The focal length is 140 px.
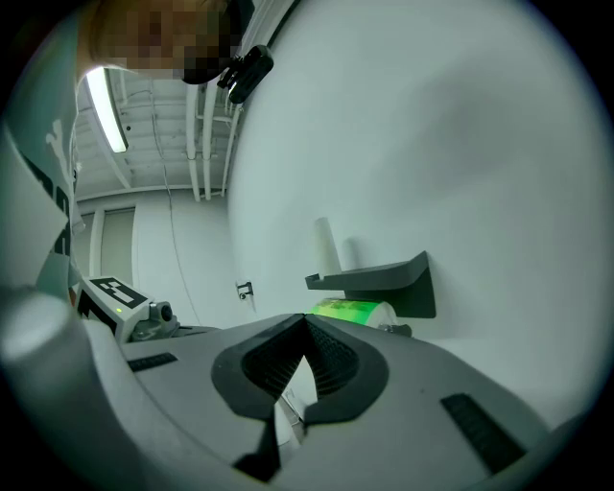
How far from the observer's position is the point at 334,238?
30.1 cm

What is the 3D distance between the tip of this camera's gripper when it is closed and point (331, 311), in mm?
91

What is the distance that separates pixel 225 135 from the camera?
4.648 feet

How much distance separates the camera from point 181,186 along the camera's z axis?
1858mm

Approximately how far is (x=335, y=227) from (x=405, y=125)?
21.6cm

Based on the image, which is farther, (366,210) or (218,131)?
(218,131)

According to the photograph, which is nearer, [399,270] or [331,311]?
[399,270]

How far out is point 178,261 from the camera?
168.4 cm

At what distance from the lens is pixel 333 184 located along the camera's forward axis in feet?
0.931

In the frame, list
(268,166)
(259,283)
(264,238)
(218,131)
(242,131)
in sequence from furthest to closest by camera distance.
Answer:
(218,131) > (242,131) > (259,283) > (264,238) > (268,166)

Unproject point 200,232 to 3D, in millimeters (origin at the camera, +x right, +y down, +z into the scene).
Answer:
(-1575, -173, 1944)

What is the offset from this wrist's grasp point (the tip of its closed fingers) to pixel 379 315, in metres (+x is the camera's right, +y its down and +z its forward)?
(0.093, 0.028, 0.039)

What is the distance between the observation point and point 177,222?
180.8 centimetres

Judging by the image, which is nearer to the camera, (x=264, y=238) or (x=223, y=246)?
(x=264, y=238)

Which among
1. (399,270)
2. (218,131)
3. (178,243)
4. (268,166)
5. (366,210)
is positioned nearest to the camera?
(399,270)

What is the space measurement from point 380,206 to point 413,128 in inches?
4.91

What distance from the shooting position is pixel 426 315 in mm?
157

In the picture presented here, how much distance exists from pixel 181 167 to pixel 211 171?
476mm

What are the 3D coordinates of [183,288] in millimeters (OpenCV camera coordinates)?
(-1660, 611, 1619)

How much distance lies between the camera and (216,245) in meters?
2.004

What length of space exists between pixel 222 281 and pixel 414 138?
230.4 centimetres

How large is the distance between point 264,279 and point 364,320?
2.250 feet

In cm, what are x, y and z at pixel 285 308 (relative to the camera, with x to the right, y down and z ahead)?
(-7.7, 26.2, 55.9)

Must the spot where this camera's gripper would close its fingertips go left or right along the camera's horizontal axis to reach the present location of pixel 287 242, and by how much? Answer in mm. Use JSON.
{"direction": "left", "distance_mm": 50}

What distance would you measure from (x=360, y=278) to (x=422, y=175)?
156 mm

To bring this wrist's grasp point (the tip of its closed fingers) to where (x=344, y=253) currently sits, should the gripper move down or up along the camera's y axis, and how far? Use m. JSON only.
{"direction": "up", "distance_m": 0.034}

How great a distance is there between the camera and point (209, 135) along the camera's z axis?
1096 mm
